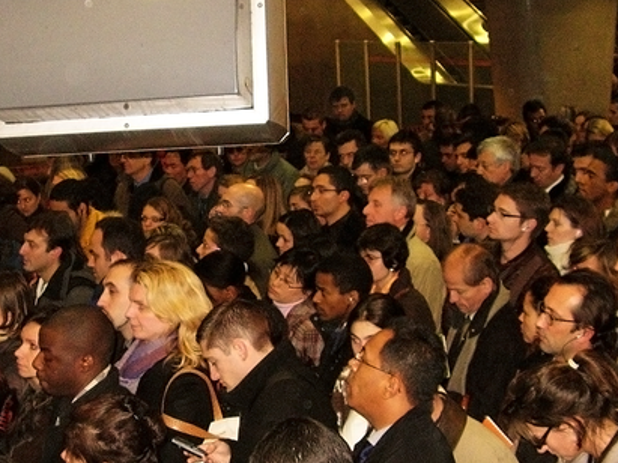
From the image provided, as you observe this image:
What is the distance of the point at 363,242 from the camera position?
590 cm

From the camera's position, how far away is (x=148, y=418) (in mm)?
3588

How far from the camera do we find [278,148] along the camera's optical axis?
12403 millimetres

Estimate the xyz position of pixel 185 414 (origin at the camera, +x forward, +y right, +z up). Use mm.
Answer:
(4298, -414, -616)

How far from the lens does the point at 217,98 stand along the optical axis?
104 inches

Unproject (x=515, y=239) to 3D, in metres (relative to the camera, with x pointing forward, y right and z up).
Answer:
(6.31, 0.99, -0.04)

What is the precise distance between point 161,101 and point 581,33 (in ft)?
42.5

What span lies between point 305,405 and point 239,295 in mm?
1686

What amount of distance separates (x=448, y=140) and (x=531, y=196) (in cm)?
563

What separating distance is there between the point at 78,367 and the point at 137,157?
20.2ft

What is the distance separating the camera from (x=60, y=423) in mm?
4271

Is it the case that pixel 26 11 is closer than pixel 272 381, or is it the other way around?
pixel 26 11

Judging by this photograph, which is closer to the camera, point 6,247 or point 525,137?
point 6,247

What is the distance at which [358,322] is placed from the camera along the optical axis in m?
4.71

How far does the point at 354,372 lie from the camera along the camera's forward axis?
152 inches

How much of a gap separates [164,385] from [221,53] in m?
2.22

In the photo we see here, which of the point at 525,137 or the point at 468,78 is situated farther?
the point at 468,78

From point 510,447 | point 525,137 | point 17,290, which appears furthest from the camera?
point 525,137

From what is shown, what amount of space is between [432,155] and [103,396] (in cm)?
829

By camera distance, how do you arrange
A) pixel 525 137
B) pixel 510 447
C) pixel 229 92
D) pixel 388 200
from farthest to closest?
pixel 525 137 → pixel 388 200 → pixel 510 447 → pixel 229 92

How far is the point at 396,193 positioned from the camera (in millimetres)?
7017

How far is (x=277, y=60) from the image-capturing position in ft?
9.00

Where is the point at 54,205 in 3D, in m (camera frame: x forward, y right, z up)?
(8.30, -1.66, 0.17)
